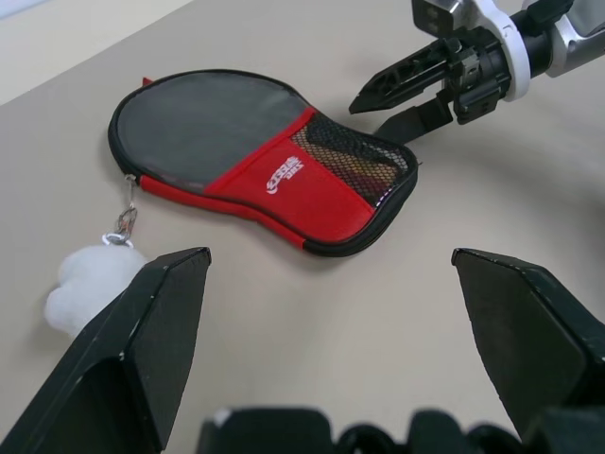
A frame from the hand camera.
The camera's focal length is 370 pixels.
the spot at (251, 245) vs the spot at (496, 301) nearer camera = spot at (496, 301)
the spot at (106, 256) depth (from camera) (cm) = 21.1
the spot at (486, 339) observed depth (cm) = 8.6
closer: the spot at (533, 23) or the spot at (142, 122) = spot at (533, 23)
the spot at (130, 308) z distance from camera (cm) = 6.6
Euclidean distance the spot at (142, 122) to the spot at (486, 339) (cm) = 31.0
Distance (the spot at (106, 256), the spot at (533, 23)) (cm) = 30.9
